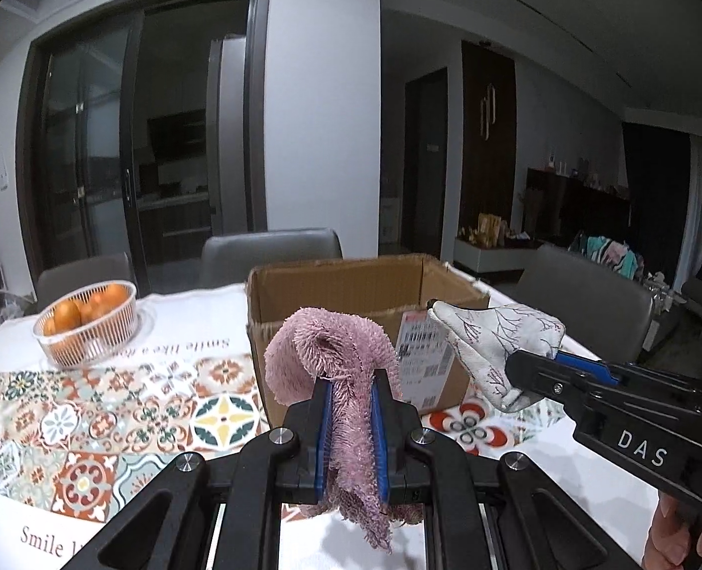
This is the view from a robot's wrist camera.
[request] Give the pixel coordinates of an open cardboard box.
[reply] 355,281
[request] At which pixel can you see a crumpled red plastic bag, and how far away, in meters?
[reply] This image doesn't seem to have a crumpled red plastic bag in it.
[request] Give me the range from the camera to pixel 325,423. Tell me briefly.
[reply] It's 0.085 metres away.
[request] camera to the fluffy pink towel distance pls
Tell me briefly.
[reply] It's 0.103 metres away.
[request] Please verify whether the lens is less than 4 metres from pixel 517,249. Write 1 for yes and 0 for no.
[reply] 1
